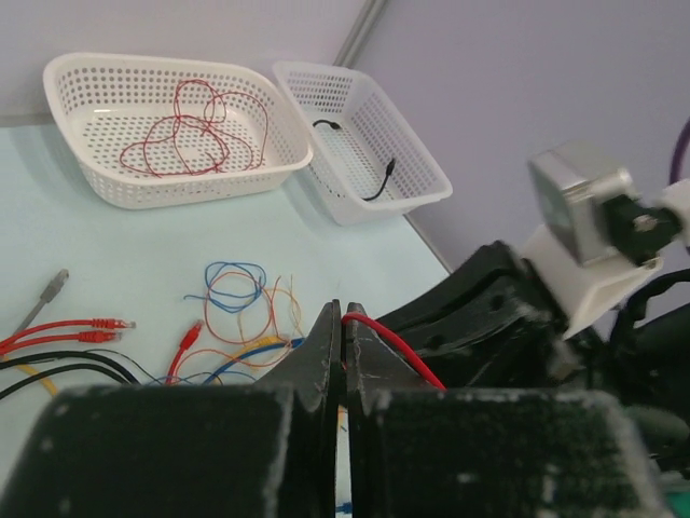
### How far is the spot at x=508, y=373 from me, looking through this camera? Tell me briefly.
8.1 inches.

### Distance of the spot at x=110, y=142 from the lens? Tell me briefly.
Roughly 24.1 inches from the viewpoint.

### What's the distance to the spot at x=124, y=312 from the camera position? Tell me briefly.
Approximately 19.6 inches.

### Find the distance between the spot at x=167, y=371 and the camera. Answer in a sentence.
I'd say 19.1 inches.

